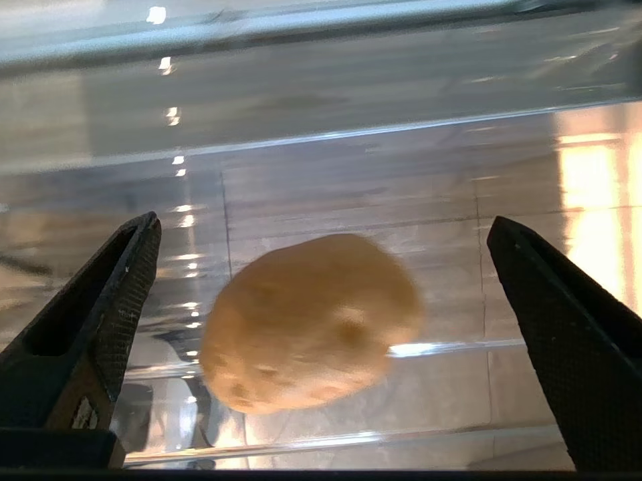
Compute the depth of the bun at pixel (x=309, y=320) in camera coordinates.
151 millimeters
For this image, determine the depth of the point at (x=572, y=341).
88 millimeters
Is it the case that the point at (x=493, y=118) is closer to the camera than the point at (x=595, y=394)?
no
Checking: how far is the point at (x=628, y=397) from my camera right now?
74 millimeters
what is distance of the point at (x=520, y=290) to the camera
108 millimeters
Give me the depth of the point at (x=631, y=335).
82 millimeters
